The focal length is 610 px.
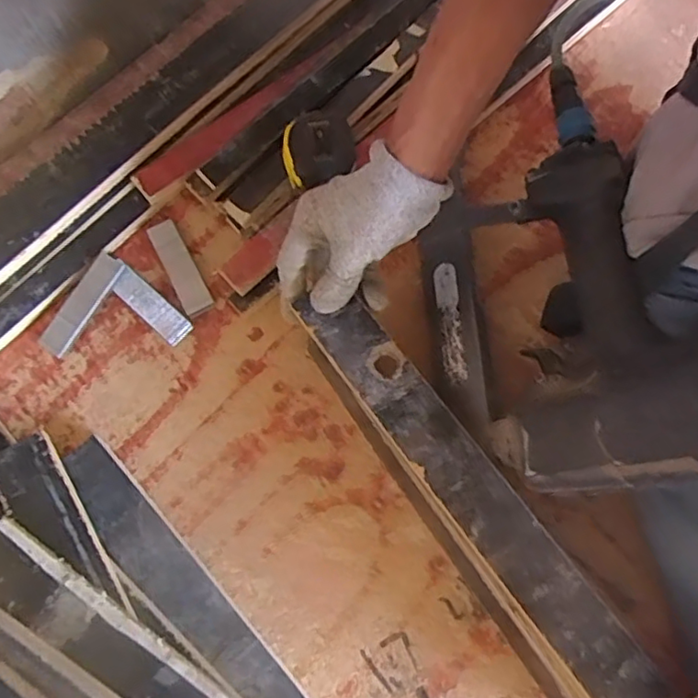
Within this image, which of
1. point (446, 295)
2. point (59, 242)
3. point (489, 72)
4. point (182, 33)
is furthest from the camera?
point (182, 33)

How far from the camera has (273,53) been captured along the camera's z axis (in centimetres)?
62.5

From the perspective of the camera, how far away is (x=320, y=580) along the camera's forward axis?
483 mm

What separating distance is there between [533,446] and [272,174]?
33.9 cm

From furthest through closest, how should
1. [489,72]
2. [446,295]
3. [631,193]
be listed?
[446,295] → [631,193] → [489,72]

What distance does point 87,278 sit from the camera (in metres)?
0.56

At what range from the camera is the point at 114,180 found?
570 mm

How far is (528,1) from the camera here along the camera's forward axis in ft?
1.24

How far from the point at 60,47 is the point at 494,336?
1.718 ft

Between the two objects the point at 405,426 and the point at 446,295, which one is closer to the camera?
the point at 405,426

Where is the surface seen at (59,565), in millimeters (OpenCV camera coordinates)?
(-208, 155, 436)

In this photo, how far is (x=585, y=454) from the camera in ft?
1.30

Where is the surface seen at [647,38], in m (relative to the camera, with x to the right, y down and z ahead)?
(0.317, -0.330, 0.645)

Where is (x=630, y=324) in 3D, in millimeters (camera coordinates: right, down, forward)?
(199, -17, 430)

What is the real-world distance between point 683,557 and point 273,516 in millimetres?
311

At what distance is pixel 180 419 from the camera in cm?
52.4

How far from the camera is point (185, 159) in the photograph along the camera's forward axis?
57.5 centimetres

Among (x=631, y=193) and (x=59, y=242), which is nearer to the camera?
(x=631, y=193)

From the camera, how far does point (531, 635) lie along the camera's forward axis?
428mm

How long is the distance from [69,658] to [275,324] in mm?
296

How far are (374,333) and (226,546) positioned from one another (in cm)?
21.2

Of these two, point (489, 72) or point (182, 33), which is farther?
point (182, 33)

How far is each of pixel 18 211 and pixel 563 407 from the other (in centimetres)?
52.4
